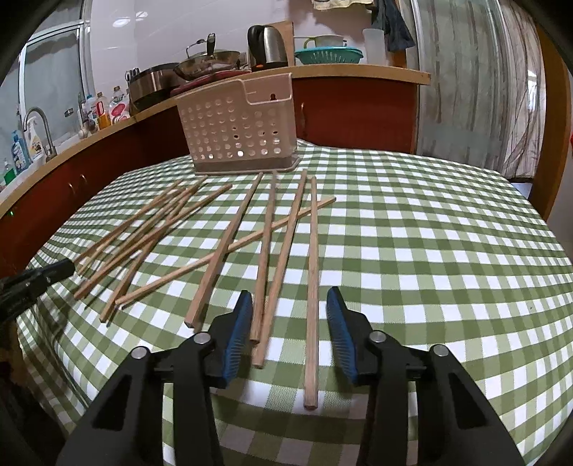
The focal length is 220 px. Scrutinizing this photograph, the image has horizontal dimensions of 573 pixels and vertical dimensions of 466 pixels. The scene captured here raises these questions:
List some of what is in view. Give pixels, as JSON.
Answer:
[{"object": "tap", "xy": [49, 139]}]

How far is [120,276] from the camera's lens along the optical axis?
0.171 metres

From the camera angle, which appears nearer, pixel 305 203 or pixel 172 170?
pixel 305 203

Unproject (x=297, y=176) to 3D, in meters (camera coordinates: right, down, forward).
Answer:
(0.012, -0.087, 0.288)

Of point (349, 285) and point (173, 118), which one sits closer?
point (349, 285)

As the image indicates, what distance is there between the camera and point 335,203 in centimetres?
22.5

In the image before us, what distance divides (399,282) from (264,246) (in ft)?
0.355

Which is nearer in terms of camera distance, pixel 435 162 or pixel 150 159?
pixel 435 162

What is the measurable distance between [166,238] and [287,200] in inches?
5.48

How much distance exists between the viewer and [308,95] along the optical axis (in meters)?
0.527

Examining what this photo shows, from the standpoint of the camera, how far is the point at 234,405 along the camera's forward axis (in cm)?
8.9

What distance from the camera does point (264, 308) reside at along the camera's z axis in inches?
5.30

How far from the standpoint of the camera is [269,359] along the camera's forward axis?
0.109m

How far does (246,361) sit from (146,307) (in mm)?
96

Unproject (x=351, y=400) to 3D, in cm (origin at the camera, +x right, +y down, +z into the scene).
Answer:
(3.2, 7.9, 8.5)

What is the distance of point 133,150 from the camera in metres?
0.737

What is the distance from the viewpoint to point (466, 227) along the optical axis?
172 millimetres

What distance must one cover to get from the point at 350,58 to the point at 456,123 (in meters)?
0.928
